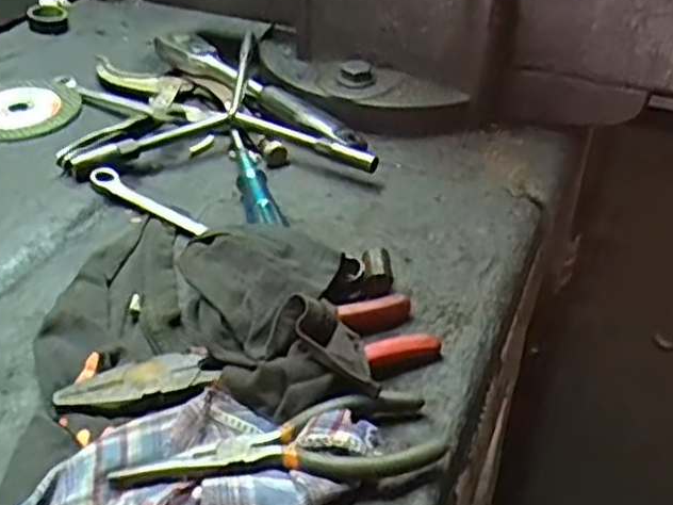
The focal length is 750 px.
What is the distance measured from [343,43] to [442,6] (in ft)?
0.32

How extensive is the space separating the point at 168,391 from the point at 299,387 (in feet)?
0.22

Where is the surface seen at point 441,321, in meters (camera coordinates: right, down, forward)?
(0.063, 0.041, 0.452)

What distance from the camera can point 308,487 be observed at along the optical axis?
13.17 inches

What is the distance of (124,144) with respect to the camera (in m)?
0.57

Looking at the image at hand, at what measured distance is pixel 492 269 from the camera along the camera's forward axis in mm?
489

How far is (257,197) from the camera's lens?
520mm

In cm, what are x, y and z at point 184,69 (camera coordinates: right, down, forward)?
(-14.2, -17.0, 70.0)

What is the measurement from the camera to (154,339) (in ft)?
1.39

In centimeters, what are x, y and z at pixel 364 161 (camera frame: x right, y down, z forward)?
(2.1, -6.8, 56.2)

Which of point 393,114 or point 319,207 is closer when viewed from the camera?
point 319,207

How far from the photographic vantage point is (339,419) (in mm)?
360

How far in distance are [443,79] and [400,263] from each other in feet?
0.74

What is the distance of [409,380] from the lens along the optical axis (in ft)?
1.36

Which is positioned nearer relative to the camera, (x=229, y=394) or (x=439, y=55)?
(x=229, y=394)

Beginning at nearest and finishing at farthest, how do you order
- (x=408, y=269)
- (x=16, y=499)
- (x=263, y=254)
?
(x=16, y=499) < (x=263, y=254) < (x=408, y=269)

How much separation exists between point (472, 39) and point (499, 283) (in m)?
0.23

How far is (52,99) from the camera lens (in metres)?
0.66

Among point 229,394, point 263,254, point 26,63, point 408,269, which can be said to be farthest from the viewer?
point 26,63

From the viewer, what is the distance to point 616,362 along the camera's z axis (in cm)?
168.3

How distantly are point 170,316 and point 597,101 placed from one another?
393mm

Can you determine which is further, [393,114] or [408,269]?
[393,114]

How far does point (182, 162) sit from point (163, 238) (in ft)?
0.37
